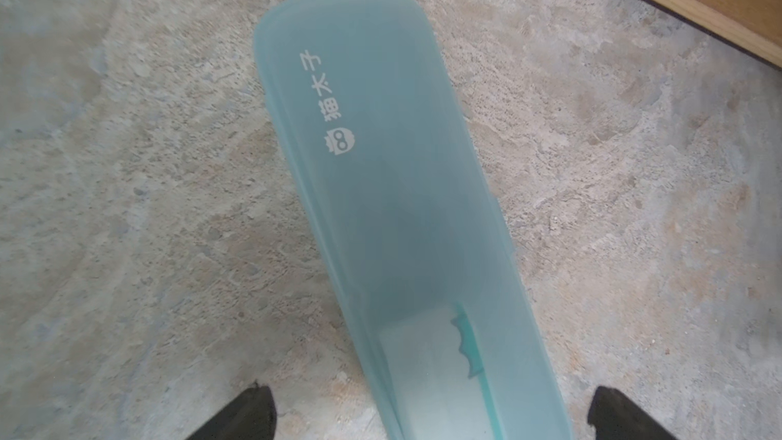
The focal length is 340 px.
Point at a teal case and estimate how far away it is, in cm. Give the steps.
Pixel: (404, 216)
Opposite edges: (330, 279), (502, 216)
Size in the image = √((502 − 330)² + (279 − 216)²) = 183 px
Physical size ≈ 8.1 cm
Depth = focal length × physical size ÷ size in the image = 340 × 8.1 ÷ 183 = 15.0 cm
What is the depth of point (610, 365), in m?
0.182
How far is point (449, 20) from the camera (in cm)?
17.1
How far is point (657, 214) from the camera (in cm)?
20.4
